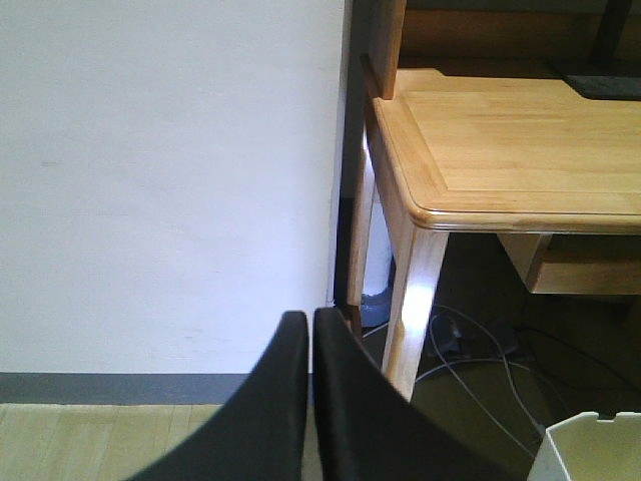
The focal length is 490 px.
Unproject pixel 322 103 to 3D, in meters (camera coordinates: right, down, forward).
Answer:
(0.018, -0.172, 0.737)

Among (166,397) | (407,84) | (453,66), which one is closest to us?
(407,84)

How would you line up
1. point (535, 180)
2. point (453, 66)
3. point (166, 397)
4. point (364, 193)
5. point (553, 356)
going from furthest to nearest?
point (553, 356), point (166, 397), point (364, 193), point (453, 66), point (535, 180)

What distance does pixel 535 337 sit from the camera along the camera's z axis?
1.370m

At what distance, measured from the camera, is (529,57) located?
3.025 ft

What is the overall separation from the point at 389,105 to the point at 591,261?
338 mm

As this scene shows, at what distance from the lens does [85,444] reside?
1045 millimetres

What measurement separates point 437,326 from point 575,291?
0.848 metres

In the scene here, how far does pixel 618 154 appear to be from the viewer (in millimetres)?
608

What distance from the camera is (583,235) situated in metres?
0.554

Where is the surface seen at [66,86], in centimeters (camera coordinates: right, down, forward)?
(-34.9, -19.1, 71.8)

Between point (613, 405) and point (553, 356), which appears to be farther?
point (553, 356)

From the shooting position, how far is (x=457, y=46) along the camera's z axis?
915 mm

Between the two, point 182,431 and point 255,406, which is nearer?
point 255,406

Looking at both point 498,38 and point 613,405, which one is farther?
point 613,405

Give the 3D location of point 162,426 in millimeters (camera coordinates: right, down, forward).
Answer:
(-319, 450, 1086)

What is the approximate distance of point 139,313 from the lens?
98.0 centimetres

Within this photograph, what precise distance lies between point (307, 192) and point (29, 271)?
0.536 meters

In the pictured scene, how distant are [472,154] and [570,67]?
40.3 centimetres

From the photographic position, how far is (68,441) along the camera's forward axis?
1.050m

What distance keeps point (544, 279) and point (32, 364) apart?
3.334ft

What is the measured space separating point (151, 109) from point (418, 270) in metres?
0.455

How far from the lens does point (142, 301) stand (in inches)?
37.87
